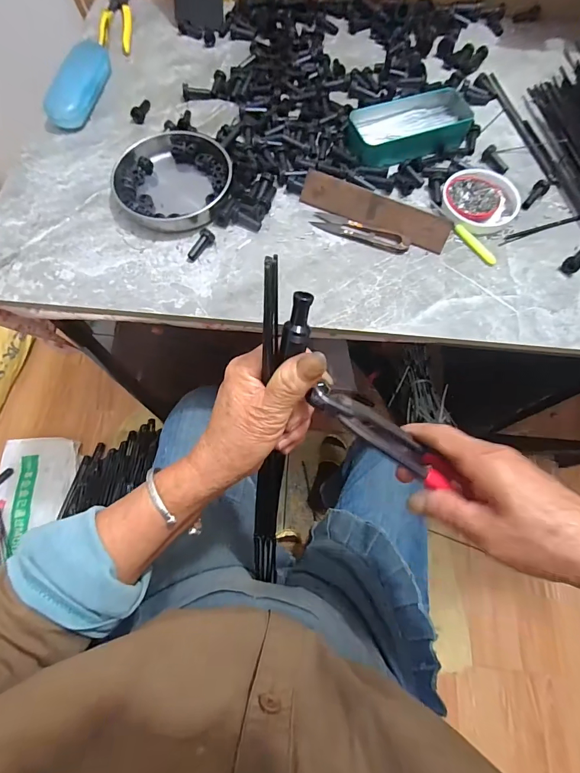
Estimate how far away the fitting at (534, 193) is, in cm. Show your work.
Edge pixels: (521, 209), (549, 181)
True size ≈ 4.8 cm
Size in the image = sqrt((549 - 521)^2 + (209 - 181)^2) = 40 px
Focal length ≈ 380 px
Depth = focal length * true size / size in the image = 380 * 4.8 / 40 = 45.6 cm
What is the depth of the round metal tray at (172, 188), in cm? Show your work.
Edge pixels: (111, 181), (231, 181)
True size ≈ 14.5 cm
Size in the image = 231 - 111 = 120 px
Depth = focal length * true size / size in the image = 380 * 14.5 / 120 = 45.9 cm
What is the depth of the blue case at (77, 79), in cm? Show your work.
Edge pixels: (98, 43), (56, 128)
True size ≈ 13.2 cm
Size in the image = sqrt((98 - 56)^2 + (128 - 43)^2) = 95 px
Depth = focal length * true size / size in the image = 380 * 13.2 / 95 = 52.8 cm
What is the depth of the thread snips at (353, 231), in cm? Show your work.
Edge pixels: (312, 219), (409, 248)
True size ≈ 11.9 cm
Size in the image = sqrt((409 - 312)^2 + (248 - 219)^2) = 101 px
Depth = focal length * true size / size in the image = 380 * 11.9 / 101 = 44.8 cm
